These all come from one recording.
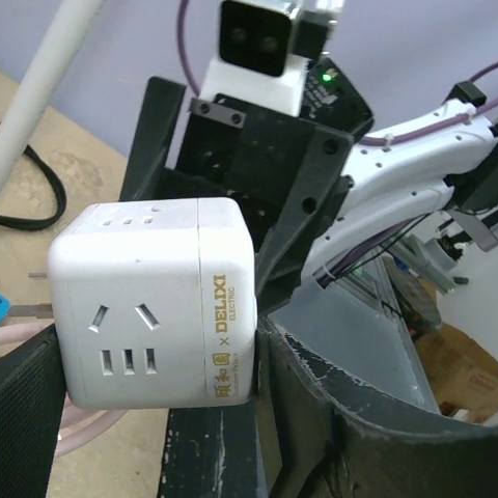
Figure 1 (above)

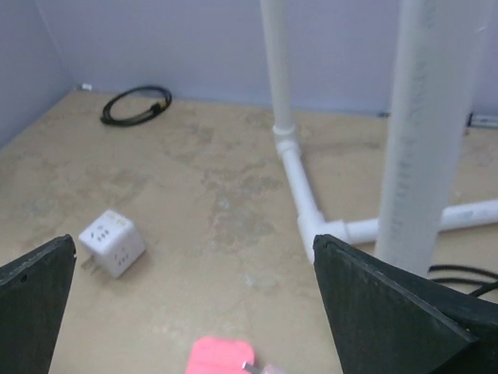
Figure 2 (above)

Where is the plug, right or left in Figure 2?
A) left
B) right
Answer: A
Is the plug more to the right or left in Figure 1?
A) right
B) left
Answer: B
